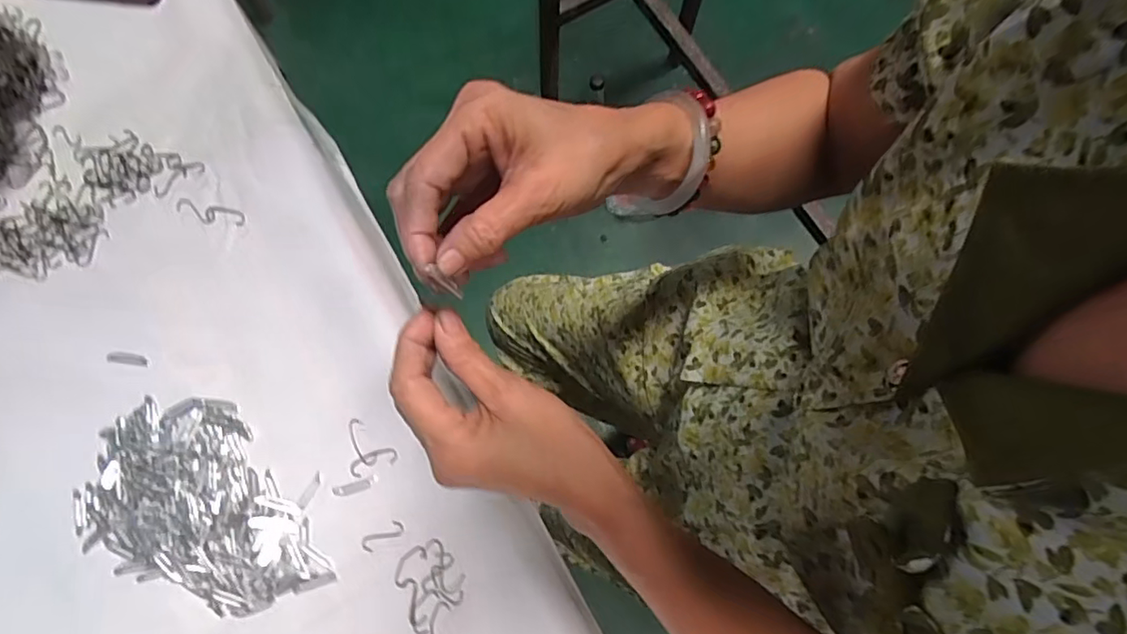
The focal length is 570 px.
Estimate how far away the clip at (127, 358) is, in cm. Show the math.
Edges: (106, 356), (148, 362)
True size ~ 3.4 cm
Apparent size = sqrt((148 - 106)**2 + (362 - 356)**2) = 42 px
Distance from the camera = focal length * true size / apparent size = 570 * 3.4 / 42 = 46.1 cm
